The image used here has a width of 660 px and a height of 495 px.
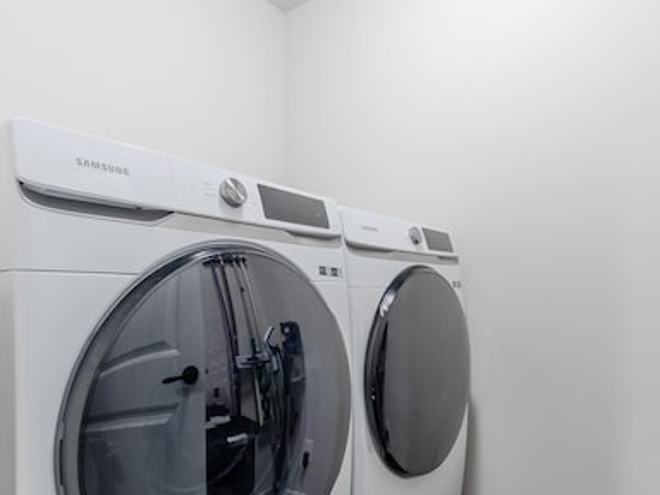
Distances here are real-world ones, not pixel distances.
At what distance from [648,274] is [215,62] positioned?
1.71m

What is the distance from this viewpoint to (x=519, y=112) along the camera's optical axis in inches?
61.6

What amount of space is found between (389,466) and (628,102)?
1229 millimetres

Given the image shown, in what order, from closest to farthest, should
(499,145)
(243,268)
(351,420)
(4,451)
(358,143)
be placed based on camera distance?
(4,451) → (243,268) → (351,420) → (499,145) → (358,143)

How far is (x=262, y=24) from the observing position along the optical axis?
2.14 meters

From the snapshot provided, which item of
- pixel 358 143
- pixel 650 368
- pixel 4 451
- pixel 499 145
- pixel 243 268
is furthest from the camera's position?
pixel 358 143

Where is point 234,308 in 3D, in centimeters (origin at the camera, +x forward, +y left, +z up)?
(77, 16, -10)

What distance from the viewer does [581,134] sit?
145cm

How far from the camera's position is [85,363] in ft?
2.01

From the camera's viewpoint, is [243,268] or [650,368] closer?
[243,268]

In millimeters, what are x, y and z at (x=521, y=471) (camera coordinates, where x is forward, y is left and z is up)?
(1480, -619, -728)

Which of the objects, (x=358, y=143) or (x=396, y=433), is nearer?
(x=396, y=433)

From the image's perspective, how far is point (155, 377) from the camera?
26.1 inches

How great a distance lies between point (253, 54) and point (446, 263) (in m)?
1.30

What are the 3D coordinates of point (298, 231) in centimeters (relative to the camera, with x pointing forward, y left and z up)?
(95, 7, 3)

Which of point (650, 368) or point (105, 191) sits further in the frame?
point (650, 368)

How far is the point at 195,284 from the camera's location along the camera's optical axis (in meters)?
0.73

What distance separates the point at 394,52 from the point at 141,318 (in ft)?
5.26

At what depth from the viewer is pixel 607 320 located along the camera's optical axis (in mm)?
1364

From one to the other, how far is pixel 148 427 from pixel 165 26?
1550 millimetres

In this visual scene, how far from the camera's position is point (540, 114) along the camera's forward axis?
1.52m

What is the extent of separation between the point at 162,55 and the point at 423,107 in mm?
992

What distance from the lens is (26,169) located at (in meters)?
0.59
